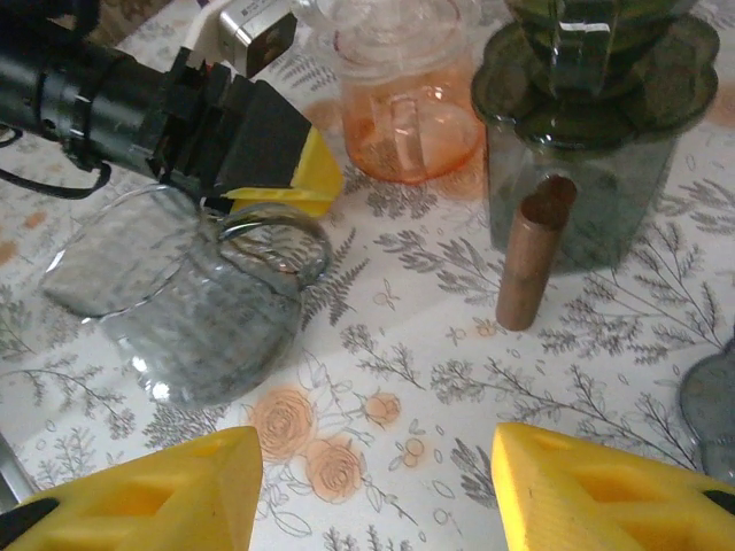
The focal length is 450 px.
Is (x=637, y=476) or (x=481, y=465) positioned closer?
(x=637, y=476)

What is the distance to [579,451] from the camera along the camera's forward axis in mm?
75

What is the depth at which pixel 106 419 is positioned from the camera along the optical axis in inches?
10.73

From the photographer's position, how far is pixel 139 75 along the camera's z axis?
221 mm

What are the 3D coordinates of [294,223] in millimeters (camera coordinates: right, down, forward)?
(-41, -28, 242)

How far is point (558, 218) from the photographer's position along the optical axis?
0.161 meters

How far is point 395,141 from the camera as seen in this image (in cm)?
24.2

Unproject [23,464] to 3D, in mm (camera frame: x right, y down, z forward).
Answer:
(-212, 115, 270)

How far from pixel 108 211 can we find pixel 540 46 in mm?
201

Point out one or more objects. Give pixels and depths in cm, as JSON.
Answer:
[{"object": "wooden handle", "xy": [531, 258], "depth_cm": 17.3}, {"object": "dark dripper", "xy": [592, 127], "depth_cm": 16.8}]

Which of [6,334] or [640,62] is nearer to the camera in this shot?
[640,62]

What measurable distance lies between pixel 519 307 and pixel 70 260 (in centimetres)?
20.5

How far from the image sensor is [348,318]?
0.268m

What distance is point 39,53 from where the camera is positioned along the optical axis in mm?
208

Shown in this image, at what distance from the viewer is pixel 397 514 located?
20.7 cm

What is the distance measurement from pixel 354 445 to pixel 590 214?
0.527ft

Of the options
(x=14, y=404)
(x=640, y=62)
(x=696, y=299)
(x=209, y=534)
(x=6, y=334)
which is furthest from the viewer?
(x=6, y=334)

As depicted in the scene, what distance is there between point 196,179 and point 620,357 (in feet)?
0.735
